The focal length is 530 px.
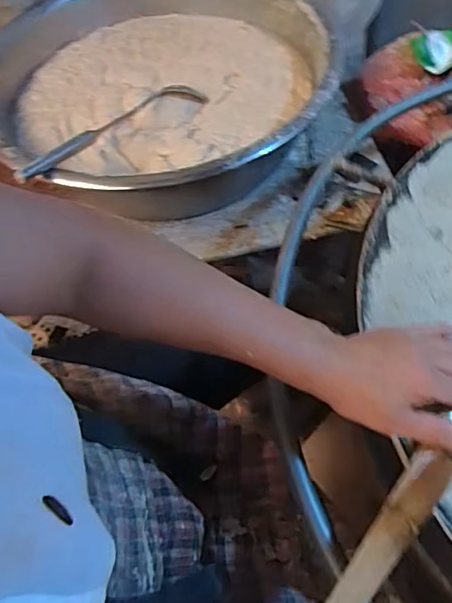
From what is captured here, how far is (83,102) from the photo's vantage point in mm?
913

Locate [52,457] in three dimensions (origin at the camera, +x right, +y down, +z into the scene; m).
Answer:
(-0.091, 0.081, 0.306)

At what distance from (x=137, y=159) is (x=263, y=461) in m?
0.48

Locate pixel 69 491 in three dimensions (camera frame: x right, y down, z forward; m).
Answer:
(-0.083, 0.099, 0.309)

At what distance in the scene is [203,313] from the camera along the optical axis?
0.41 meters

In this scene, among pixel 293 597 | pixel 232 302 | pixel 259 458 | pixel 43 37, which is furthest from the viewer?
pixel 43 37

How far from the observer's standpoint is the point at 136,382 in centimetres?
61.4

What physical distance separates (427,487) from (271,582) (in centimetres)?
22.2

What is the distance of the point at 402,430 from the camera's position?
1.359ft

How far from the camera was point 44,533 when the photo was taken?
0.29 m

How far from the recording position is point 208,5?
1.02 meters

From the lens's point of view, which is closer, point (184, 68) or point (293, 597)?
point (293, 597)

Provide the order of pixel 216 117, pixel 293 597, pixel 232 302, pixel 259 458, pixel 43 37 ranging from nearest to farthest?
pixel 232 302 < pixel 293 597 < pixel 259 458 < pixel 216 117 < pixel 43 37

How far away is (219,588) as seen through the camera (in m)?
0.51

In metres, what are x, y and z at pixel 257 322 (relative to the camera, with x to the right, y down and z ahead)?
(0.025, 0.014, 0.411)

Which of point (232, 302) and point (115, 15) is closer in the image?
point (232, 302)

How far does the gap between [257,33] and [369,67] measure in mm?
230

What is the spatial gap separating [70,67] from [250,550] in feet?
2.79

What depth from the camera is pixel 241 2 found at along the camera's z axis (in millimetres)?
986

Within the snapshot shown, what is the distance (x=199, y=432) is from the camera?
0.62 m

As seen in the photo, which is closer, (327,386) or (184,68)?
(327,386)

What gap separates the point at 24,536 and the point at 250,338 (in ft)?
0.63

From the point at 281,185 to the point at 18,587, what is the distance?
2.355 ft
